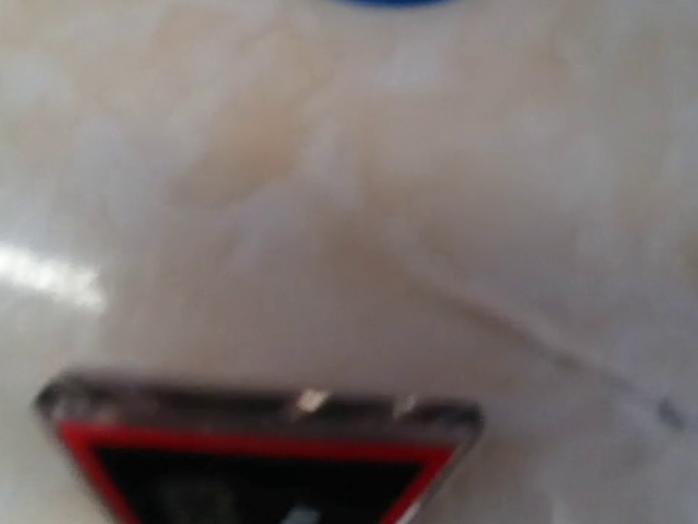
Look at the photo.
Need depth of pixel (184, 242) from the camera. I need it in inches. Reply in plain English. The estimated depth of pixel (184, 242) from the camera is 4.4 in.
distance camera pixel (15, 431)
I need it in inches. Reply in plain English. In camera coordinates, pixel (15, 431) has a depth of 4.7 in.
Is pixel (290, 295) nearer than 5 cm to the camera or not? Nope
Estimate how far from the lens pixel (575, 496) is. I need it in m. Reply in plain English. Pixel (575, 496) sits 0.125 m from the camera.
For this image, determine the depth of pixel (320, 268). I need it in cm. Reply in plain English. Pixel (320, 268) is at a depth of 11.3 cm.
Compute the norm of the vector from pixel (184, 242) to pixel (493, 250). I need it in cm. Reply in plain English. In the real scene, pixel (184, 242) and pixel (493, 250) are separated by 4.6 cm, point to point.
